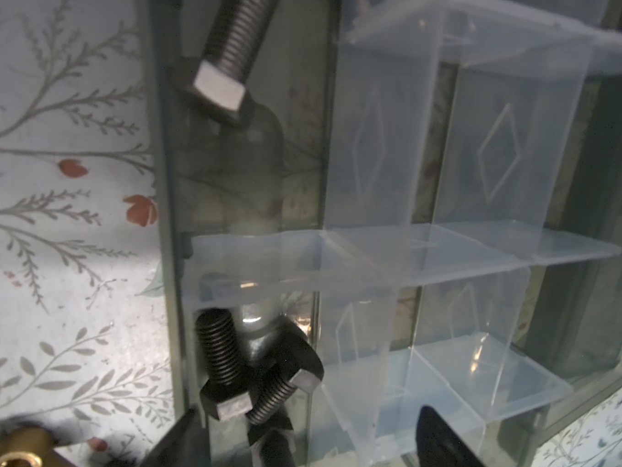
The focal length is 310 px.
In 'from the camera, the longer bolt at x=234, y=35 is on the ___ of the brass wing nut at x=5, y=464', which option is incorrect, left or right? left
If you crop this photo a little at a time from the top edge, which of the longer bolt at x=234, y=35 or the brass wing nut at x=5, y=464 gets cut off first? the longer bolt
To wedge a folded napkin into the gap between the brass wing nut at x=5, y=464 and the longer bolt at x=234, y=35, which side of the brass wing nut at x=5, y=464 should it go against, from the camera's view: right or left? right
